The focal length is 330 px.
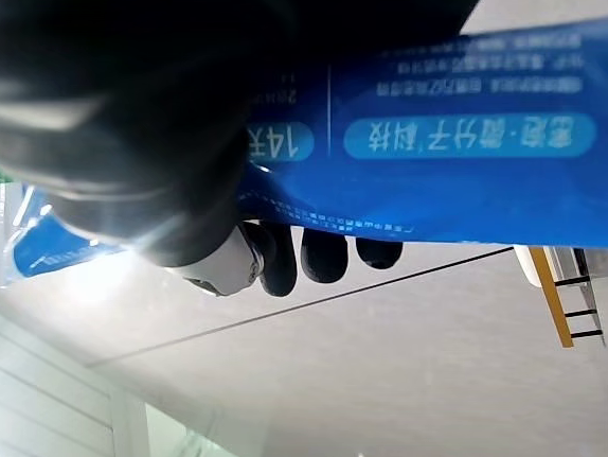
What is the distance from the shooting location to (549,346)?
67.9 cm

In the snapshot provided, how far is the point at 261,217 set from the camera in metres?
0.105

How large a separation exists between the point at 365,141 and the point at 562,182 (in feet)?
0.143

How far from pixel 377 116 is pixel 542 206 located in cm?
4.3

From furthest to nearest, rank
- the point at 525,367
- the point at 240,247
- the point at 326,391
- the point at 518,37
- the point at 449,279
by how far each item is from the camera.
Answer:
the point at 326,391 > the point at 525,367 > the point at 449,279 > the point at 240,247 > the point at 518,37

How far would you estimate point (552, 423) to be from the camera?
2.762ft

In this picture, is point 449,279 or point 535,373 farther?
point 535,373

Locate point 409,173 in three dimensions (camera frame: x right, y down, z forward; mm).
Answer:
(26, -13, 83)

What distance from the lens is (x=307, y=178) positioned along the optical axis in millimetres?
90

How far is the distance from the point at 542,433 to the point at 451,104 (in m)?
1.161

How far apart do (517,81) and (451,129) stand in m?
0.015

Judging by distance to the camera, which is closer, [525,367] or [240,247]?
[240,247]

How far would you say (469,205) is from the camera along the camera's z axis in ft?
0.274

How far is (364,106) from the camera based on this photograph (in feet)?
0.260

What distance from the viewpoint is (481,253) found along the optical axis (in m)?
0.600

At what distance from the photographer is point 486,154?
78 mm

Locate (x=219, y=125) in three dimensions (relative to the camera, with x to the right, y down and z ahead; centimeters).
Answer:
(-1.6, -2.0, 6.4)

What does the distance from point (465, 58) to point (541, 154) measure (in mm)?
26

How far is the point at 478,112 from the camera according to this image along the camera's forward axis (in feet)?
0.247

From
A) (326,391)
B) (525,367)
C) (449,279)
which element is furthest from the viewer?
(326,391)

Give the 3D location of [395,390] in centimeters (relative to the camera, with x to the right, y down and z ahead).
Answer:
(25.9, 45.6, 91.9)

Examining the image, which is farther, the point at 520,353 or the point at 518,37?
the point at 520,353
